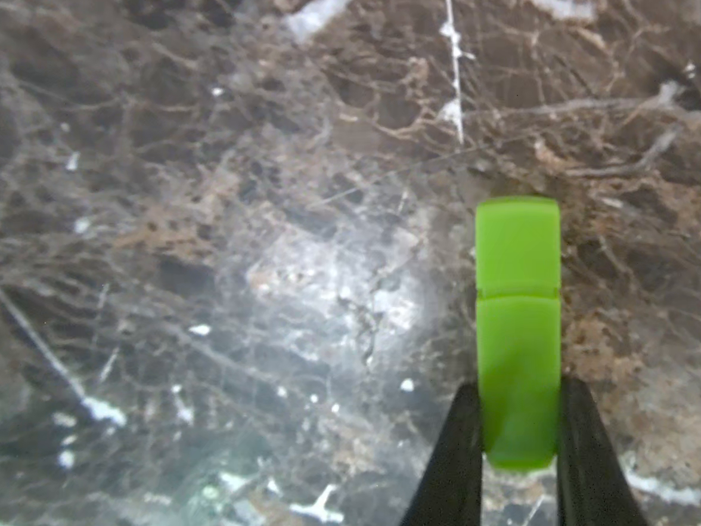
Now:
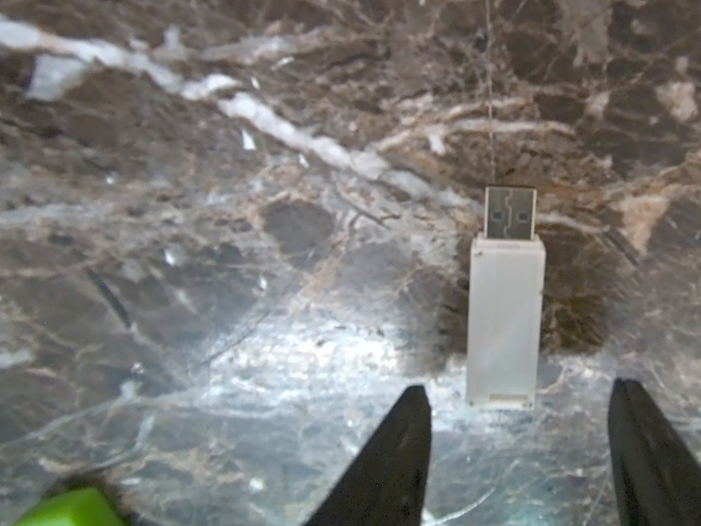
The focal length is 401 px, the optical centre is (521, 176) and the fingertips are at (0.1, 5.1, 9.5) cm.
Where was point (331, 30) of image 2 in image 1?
out of view
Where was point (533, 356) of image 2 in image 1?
out of view
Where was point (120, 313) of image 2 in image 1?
out of view
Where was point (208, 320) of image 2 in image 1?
out of view
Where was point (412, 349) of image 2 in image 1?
out of view
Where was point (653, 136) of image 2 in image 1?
out of view
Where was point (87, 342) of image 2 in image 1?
[656, 20]
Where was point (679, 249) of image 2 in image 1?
out of view
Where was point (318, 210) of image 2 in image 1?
out of view
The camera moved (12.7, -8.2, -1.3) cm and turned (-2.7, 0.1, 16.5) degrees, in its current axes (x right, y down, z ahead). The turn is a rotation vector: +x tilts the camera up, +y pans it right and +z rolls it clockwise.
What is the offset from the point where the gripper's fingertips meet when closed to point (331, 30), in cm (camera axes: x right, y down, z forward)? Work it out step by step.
In image 1: out of view, so can't triangulate
Estimated depth ≈ 9.0 cm
Right of the camera ≈ -4.3 cm
Down from the camera ≈ -3.1 cm
From the fingertips = (right, down, depth) - fingertips = (-4.3, -3.1, 9.0) - (0.1, 5.1, 9.5) = (-4.4, -8.2, -0.5) cm
Between the fingers? no
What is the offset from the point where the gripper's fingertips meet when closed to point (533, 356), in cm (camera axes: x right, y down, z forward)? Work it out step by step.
In image 1: out of view, so can't triangulate
Estimated depth ≈ 9.9 cm
Right of the camera ≈ 0.3 cm
Down from the camera ≈ 4.2 cm
From the fingertips = (right, down, depth) - fingertips = (0.3, 4.2, 9.9) - (0.1, 5.1, 9.5) = (0.2, -0.9, 0.4) cm
Between the fingers? maybe
